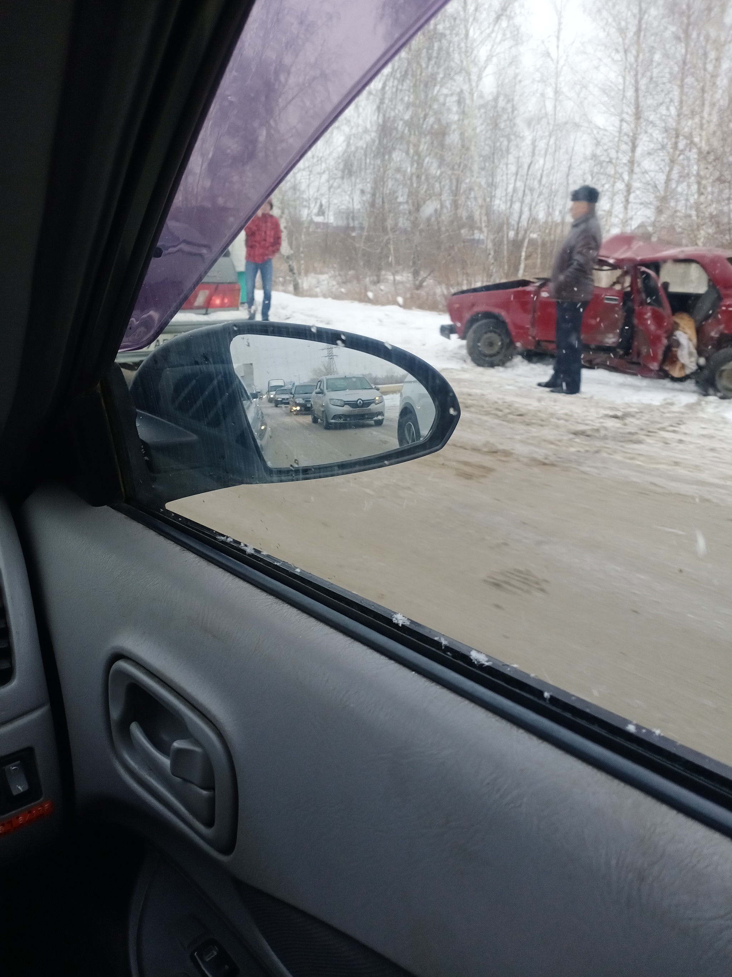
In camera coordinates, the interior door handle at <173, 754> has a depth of 62.2 cm.
